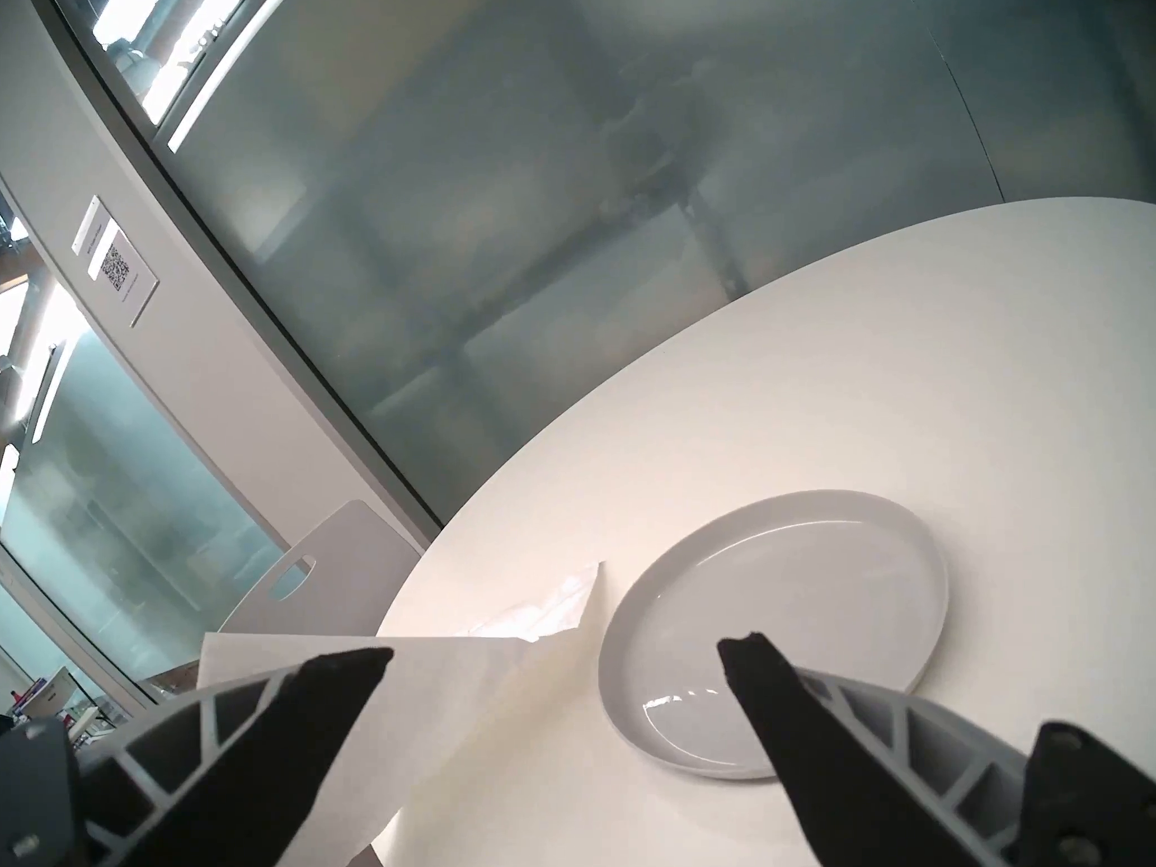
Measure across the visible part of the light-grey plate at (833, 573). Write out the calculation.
Physical size ~ 18.2 cm
Edge pixels: (615, 725), (930, 532)
Size in pixels = sqrt((930 - 615)**2 + (725 - 532)**2) = 369 px
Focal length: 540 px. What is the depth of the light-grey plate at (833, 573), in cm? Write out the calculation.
Distance from the camera = focal length * physical size / size in pixels = 540 * 18.2 / 369 = 26.6 cm
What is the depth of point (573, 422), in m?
0.81
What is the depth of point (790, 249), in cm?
86.0
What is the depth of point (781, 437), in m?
0.43
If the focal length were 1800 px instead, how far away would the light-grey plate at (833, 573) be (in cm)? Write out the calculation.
Distance from the camera = focal length * physical size / size in pixels = 1800 * 18.2 / 369 = 88.8 cm
